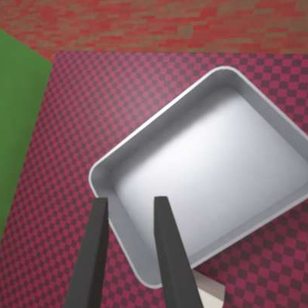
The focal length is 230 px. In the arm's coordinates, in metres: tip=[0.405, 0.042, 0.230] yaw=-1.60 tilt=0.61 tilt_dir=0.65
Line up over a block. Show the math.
Block: pixel (209, 293)
Spot straight below the gripper: (202, 193)
Gap right in the picture ≈ 0.003 m
Gap up in the picture ≈ -0.126 m
Picture right, in the arm's axes = (cos(yaw), sin(yaw)) = (cos(-1.60), sin(-1.60)) = (-0.029, -1.000)
Picture up, in the arm's axes = (-sin(yaw), cos(yaw)) = (1.000, -0.029)
Move = gap right × picture right + gap up × picture up = 0.003 × (-0.029, -1.000) + (-0.126) × (1.000, -0.029) = (-0.126, 0.001) m
New position = tip + move = (0.405, 0.042) + (-0.126, 0.001) = (0.279, 0.043) m
Distance to move = √((-0.126)² + 0.001²) = 0.126 m
Lined up before moving (within 0.02 m)? 0.126 ≥ 0.02, so no
